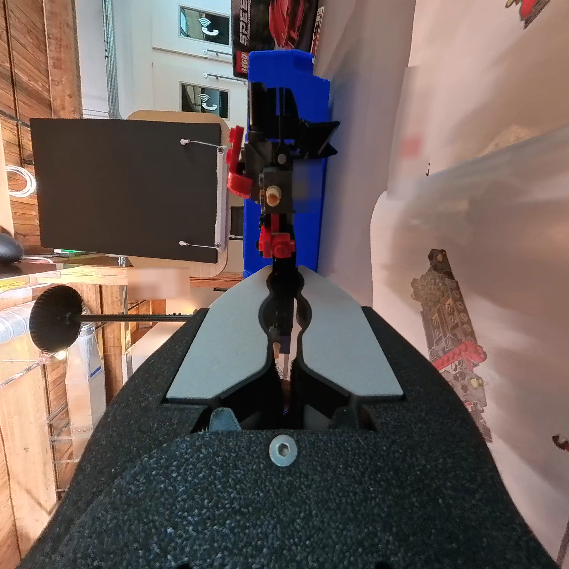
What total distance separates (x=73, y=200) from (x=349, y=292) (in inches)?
26.16

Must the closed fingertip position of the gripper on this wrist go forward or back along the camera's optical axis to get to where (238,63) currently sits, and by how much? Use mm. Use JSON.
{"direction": "forward", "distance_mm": 310}

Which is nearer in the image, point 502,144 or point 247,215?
point 502,144

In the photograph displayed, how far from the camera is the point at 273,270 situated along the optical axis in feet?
0.371

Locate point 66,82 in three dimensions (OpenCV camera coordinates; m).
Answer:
(-2.963, -2.742, 3.245)

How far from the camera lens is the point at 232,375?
6.9 centimetres

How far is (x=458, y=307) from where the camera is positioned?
108 millimetres

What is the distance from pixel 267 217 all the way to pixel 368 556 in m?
0.096

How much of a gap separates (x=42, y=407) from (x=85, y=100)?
13.723 ft

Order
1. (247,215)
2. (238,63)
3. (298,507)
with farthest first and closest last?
(238,63) > (247,215) > (298,507)

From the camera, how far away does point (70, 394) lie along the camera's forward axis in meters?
2.932

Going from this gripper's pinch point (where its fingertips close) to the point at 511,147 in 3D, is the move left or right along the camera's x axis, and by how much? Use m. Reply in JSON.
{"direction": "right", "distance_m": 0.087}

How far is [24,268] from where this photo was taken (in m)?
2.205

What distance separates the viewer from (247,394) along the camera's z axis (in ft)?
0.225

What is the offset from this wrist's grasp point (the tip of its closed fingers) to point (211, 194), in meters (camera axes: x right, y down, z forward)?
(-0.156, -0.183, 0.366)

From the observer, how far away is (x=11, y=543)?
2.822m

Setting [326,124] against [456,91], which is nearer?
[326,124]

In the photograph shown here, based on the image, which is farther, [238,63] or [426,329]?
[238,63]

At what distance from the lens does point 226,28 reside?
391.1 cm

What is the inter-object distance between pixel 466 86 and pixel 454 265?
0.278 feet

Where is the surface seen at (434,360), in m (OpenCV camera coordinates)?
(0.077, 0.039, 0.123)

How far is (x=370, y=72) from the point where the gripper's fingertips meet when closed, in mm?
206

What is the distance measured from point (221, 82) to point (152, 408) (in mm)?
5373

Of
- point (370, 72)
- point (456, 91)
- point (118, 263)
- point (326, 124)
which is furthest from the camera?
point (118, 263)

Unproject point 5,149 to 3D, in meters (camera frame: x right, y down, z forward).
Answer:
(-3.103, -1.505, 2.655)

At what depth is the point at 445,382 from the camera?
0.219 ft

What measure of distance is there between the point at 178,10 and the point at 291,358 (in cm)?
579.0
